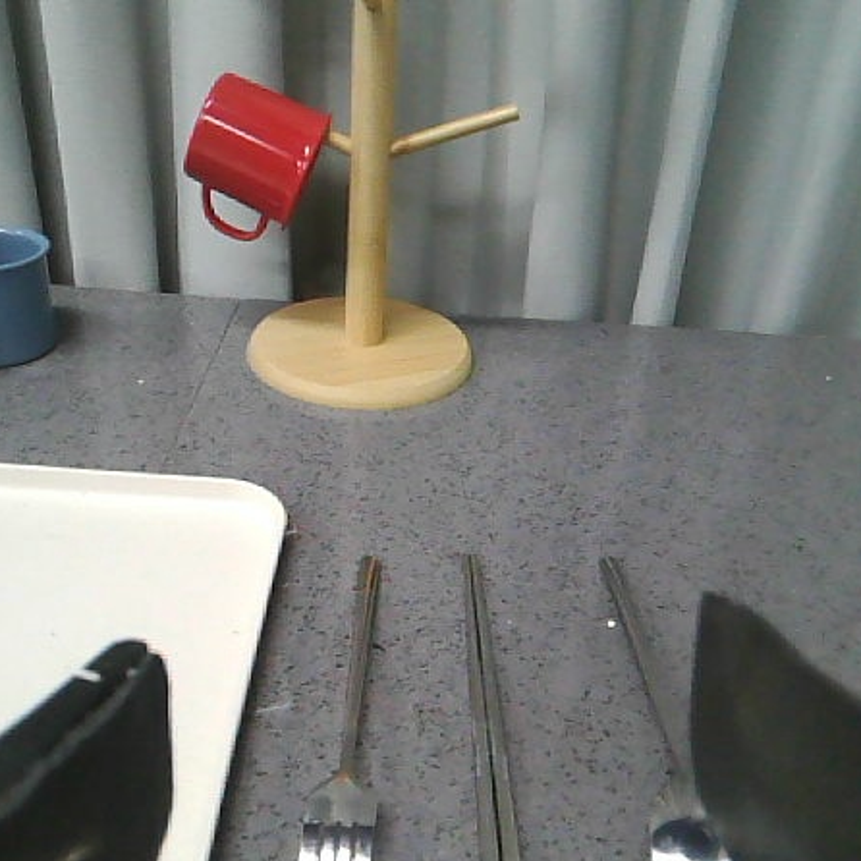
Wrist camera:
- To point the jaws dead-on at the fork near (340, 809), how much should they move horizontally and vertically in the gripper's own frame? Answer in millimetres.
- 31 millimetres left, 166 millimetres down
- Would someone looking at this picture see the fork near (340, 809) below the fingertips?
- Yes
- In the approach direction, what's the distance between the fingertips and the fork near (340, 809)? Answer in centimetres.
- Approx. 16.8 centimetres
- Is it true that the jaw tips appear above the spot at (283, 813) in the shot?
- Yes
